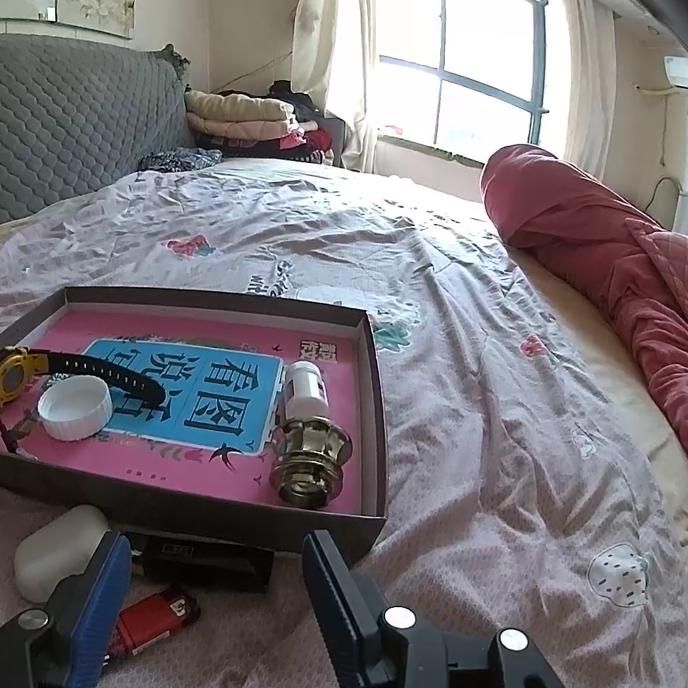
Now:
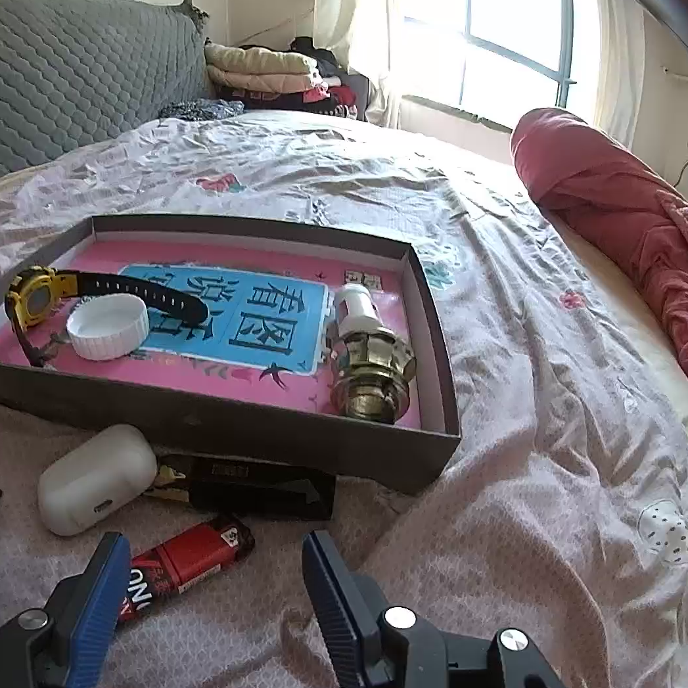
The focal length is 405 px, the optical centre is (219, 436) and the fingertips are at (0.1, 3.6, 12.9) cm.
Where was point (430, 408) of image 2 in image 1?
[369, 482]
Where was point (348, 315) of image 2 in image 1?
[294, 395]
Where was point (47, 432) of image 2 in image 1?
[21, 507]
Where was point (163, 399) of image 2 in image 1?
[120, 485]
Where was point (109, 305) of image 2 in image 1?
[76, 387]
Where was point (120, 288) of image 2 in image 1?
[87, 368]
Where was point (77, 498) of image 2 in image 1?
[46, 571]
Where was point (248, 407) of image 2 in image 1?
[191, 497]
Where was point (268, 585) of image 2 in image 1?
[211, 648]
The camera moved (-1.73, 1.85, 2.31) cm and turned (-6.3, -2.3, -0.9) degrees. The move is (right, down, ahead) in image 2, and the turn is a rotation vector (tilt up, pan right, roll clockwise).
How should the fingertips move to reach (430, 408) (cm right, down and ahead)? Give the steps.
Same point in image 1: (369, 482)
Lens distortion: too large to triangulate
Estimated depth ≈ 18.0 cm
Right of the camera ≈ 10.4 cm
Down from the camera ≈ -1.4 cm
Offset = (right, down, depth) - fingertips = (10.4, -1.4, 18.0) - (0.1, 3.6, 12.9) = (10.3, -5.0, 5.1) cm
Between the fingers? no
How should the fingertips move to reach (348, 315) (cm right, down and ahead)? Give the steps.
Same point in image 1: (294, 395)
Lens distortion: too large to triangulate
Estimated depth ≈ 21.2 cm
Right of the camera ≈ 7.3 cm
Down from the camera ≈ -6.8 cm
Offset = (right, down, depth) - fingertips = (7.3, -6.8, 21.2) - (0.1, 3.6, 12.9) = (7.2, -10.4, 8.3) cm
Between the fingers? no
